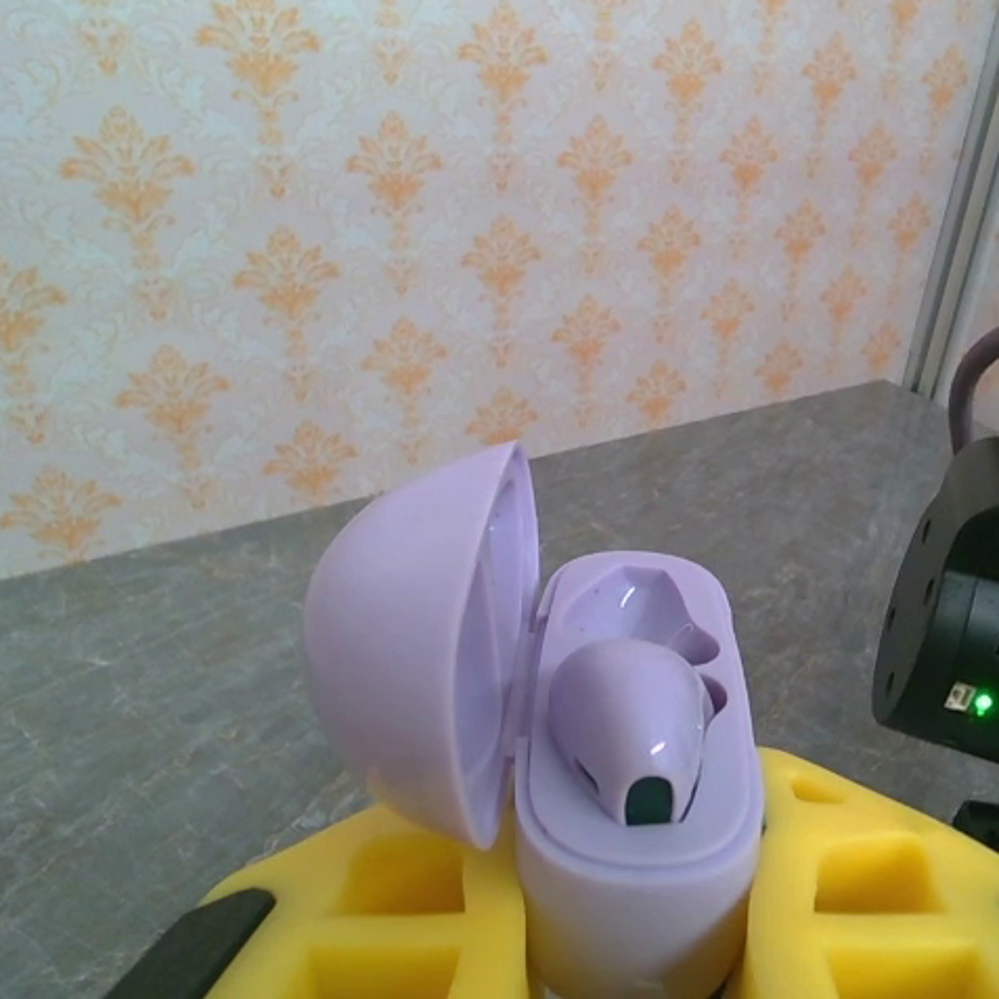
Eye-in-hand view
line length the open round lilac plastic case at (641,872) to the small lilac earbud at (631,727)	1.0 cm
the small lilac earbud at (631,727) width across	1.3 cm
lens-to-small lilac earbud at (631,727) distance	6.1 cm
